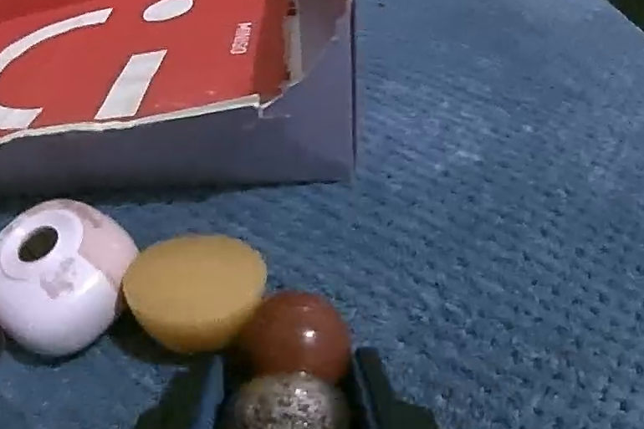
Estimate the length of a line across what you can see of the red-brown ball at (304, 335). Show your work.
True span: about 2.6 cm
Edges: (241, 329), (351, 341)
Span in pixels = sqrt((351 - 241)^2 + (341 - 329)^2) = 111 px
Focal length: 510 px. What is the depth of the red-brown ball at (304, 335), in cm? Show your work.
Depth = focal length * true span / span in pixels = 510 * 2.6 / 111 = 11.9 cm
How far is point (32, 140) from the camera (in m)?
0.148
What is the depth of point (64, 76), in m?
0.252
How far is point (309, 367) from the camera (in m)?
0.110
